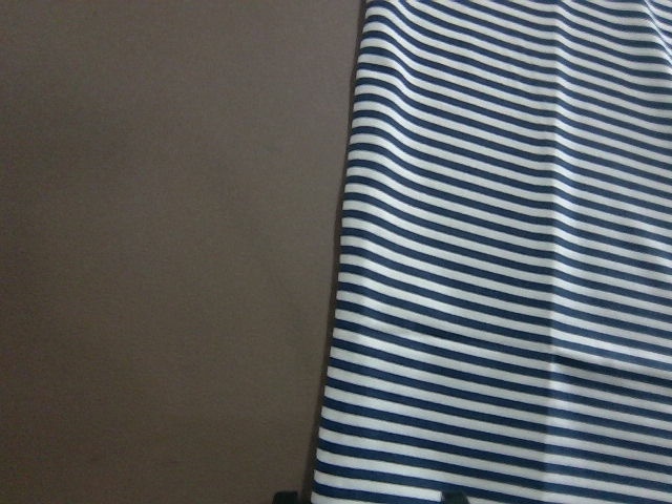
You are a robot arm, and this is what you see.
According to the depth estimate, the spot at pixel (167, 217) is 16.2 cm from the camera.
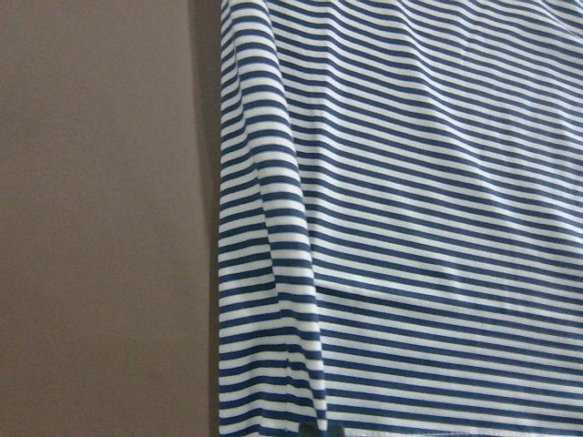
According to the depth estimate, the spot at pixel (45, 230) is 17.0 cm from the camera.
